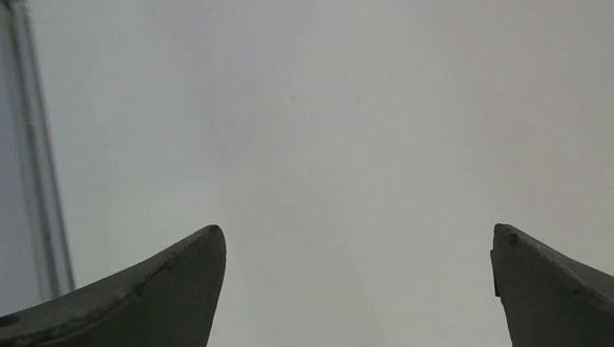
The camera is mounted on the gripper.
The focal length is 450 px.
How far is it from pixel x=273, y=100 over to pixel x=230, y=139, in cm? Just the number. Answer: 5.6
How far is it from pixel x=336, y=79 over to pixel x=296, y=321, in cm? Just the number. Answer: 22.8
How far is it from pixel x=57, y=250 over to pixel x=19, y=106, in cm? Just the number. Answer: 16.9
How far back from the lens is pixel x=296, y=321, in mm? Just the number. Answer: 392
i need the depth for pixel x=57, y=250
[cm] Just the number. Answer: 46.6
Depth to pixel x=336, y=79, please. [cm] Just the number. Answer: 43.9
